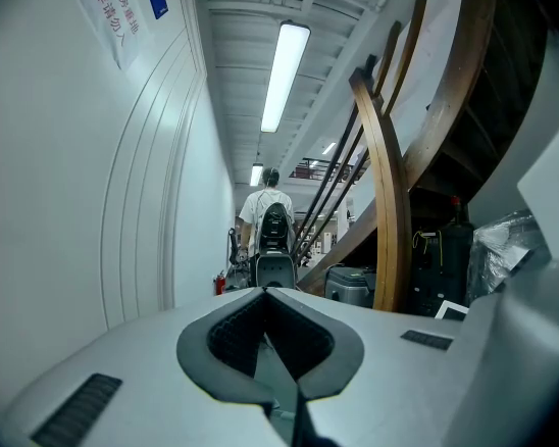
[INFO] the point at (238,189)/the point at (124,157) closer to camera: The point at (124,157).
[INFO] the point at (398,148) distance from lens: 3 feet.
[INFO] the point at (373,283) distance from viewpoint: 4 feet.
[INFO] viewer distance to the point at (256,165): 10 feet.
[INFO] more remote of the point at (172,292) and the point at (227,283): The point at (227,283).
